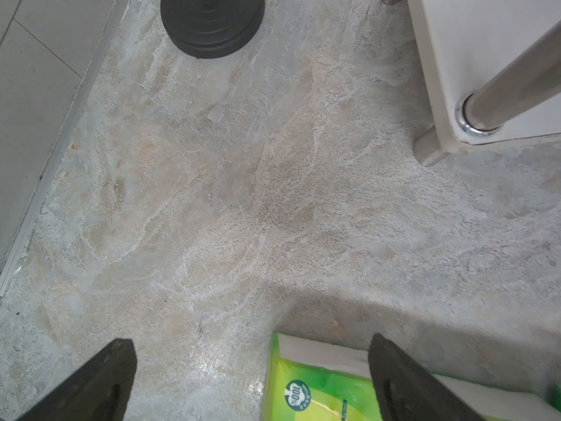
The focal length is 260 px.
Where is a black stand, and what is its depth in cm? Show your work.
Pixel: (213, 2)
Endpoints: (160, 10), (263, 10)
Size in pixels = 263 - 160 = 103 px
Real size ≈ 10.8 cm
Depth = focal length * real size / size in pixels = 260 * 10.8 / 103 = 27.3 cm
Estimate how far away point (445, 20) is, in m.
0.185
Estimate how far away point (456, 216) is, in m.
0.222
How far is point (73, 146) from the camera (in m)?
0.271
